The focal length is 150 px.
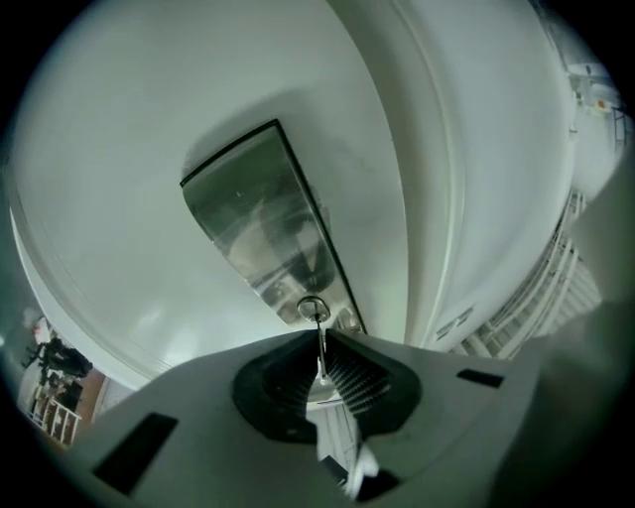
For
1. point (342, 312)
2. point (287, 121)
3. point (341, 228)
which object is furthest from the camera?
point (342, 312)

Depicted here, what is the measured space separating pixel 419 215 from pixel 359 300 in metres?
0.112

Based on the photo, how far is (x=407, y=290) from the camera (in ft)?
0.489

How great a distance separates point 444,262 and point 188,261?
31.5 cm

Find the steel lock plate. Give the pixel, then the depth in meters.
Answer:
(260, 218), 0.082 meters

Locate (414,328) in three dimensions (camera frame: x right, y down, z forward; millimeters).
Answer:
(217, 172, 292)

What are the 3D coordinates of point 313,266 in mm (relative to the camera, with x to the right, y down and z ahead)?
(-5, 8, 105)

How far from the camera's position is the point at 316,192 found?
0.084m

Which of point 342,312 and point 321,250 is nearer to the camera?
point 321,250

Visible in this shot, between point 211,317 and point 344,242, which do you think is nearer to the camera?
point 344,242

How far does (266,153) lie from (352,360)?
4.81 inches

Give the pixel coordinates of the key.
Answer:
[319, 349]

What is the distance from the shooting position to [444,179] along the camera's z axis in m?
0.125

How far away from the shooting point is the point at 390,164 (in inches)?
3.12

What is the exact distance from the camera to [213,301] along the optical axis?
0.134 m

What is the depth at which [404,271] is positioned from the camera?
13.1 cm

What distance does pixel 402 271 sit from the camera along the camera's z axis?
0.130 m

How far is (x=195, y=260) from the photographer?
4.21 inches

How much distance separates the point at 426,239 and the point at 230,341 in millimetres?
294
